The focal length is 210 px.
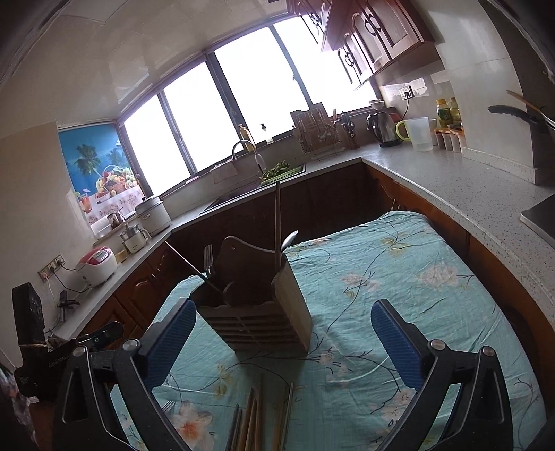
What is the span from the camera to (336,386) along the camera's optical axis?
208mm

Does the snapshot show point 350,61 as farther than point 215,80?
No

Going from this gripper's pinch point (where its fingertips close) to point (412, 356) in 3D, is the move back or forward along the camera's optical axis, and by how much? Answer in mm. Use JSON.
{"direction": "back", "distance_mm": 66}

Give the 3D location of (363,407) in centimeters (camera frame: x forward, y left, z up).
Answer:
(16.7, -9.1, -18.9)

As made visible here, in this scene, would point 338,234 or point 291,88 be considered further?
point 291,88

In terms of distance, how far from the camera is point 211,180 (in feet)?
5.731

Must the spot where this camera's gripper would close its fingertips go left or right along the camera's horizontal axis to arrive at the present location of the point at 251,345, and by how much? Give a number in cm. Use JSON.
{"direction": "left", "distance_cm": 4.7}

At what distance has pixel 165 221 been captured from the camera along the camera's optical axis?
153.8 cm

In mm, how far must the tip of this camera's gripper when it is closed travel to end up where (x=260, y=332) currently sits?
172

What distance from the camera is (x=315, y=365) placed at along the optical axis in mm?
249

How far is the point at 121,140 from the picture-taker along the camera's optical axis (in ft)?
5.512

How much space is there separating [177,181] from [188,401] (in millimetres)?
2114

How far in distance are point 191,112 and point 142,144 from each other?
2.246ft

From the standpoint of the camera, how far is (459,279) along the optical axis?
0.244 m

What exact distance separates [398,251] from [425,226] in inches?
4.38

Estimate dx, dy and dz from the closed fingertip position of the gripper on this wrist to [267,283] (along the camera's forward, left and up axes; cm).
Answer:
(16.0, 2.0, -2.7)

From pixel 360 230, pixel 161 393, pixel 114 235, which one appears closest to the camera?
pixel 161 393

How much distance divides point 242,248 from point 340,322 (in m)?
0.182

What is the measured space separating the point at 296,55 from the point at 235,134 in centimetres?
92.8

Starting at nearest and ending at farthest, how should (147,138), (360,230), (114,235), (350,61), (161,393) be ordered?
(161,393) < (360,230) < (350,61) < (114,235) < (147,138)

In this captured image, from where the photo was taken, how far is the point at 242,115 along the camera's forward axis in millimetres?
1624

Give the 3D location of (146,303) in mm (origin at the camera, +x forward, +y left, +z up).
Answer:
(1020, 788, -387)

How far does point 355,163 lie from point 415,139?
0.380m

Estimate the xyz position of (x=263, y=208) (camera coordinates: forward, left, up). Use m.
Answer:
(1.276, 0.112, 0.175)

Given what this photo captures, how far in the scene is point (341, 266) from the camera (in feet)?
1.357

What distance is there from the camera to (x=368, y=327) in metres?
0.267

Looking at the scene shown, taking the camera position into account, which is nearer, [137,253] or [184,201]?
[137,253]
